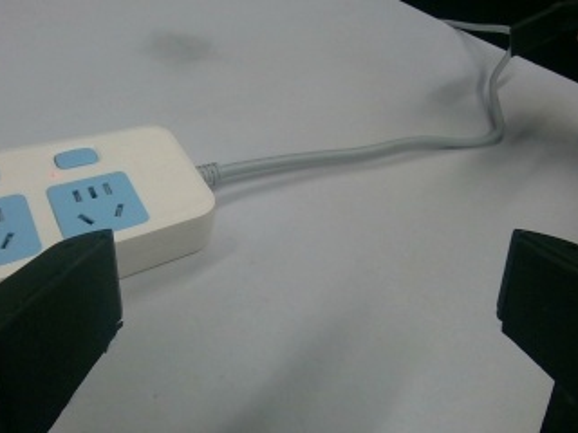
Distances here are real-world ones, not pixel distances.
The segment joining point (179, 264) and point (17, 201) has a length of 0.08 m.
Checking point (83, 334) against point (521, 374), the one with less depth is point (83, 334).
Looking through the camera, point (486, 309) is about 0.22 m away.
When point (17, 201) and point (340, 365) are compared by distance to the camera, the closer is point (17, 201).
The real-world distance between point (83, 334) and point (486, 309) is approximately 0.21 m.
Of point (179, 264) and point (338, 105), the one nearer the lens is point (179, 264).
